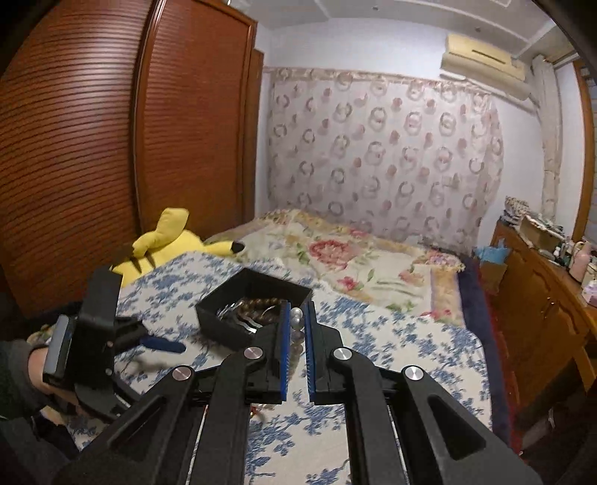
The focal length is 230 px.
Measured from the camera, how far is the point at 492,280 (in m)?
1.271

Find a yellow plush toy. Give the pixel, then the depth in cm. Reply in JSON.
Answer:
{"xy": [168, 243], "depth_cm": 70.5}

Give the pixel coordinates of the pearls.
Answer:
(296, 322)

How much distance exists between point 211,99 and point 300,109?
124.1 centimetres

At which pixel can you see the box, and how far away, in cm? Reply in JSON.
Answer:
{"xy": [253, 309], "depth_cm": 36.1}

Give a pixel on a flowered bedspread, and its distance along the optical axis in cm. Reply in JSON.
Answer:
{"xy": [355, 261], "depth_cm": 114.9}

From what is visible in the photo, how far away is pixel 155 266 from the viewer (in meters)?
0.649

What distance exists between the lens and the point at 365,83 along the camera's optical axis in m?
1.588

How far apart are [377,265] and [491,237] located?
1.494m

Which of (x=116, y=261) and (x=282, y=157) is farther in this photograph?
(x=282, y=157)

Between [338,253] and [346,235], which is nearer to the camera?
[338,253]

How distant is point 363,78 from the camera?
1.577 metres

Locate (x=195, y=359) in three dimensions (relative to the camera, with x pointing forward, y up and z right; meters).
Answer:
(0.270, -0.149, -0.141)

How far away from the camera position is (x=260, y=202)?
2.513m

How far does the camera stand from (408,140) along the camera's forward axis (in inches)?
65.31

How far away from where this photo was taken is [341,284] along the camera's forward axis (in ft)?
3.103

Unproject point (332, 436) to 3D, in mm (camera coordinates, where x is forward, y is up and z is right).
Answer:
(190, -202, 38)

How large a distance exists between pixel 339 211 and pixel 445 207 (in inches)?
40.39

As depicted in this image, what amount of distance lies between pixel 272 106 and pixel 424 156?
1.542 m

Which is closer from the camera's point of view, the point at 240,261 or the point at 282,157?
the point at 240,261

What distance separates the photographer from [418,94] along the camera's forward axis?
1.440 metres

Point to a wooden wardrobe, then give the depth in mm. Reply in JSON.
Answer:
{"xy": [111, 149], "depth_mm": 608}
